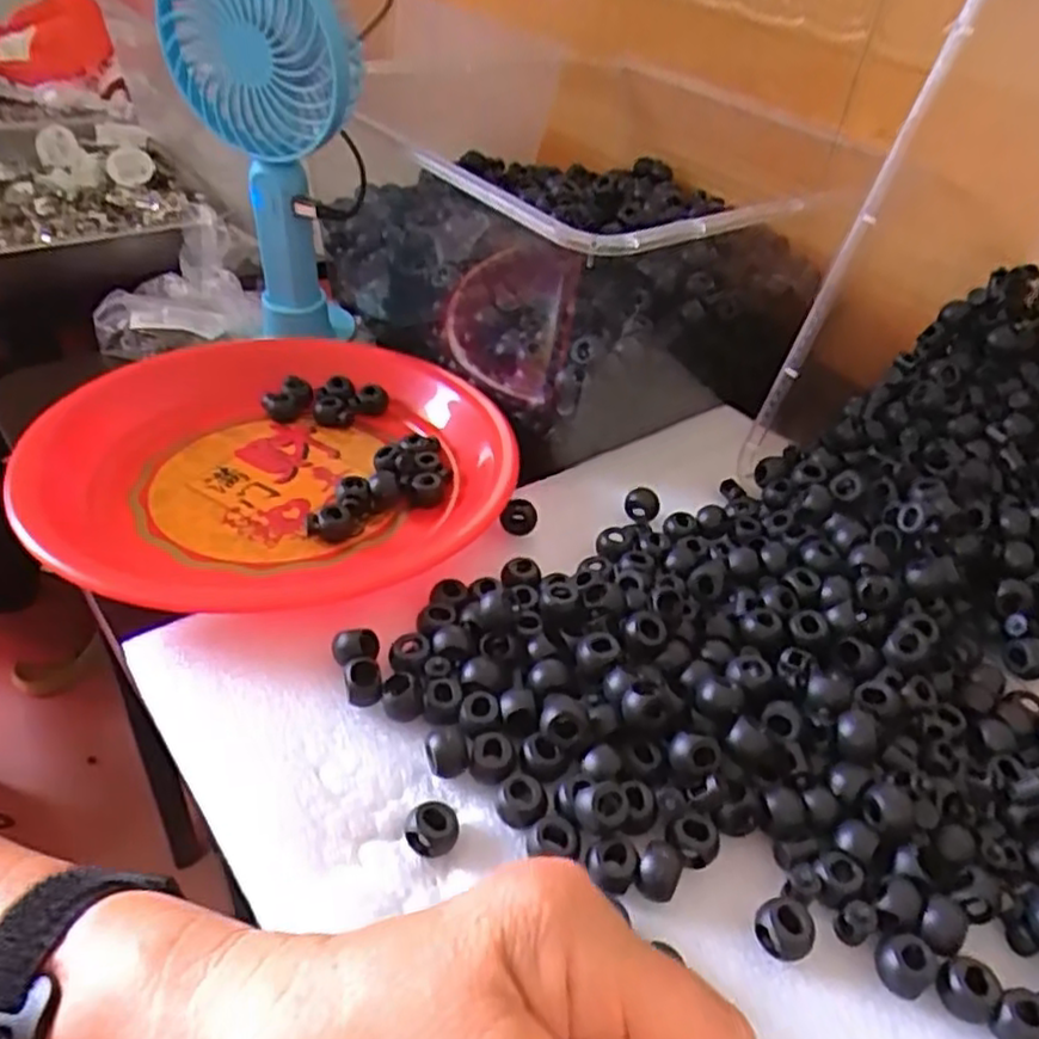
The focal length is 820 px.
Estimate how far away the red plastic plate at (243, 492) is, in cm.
40.6
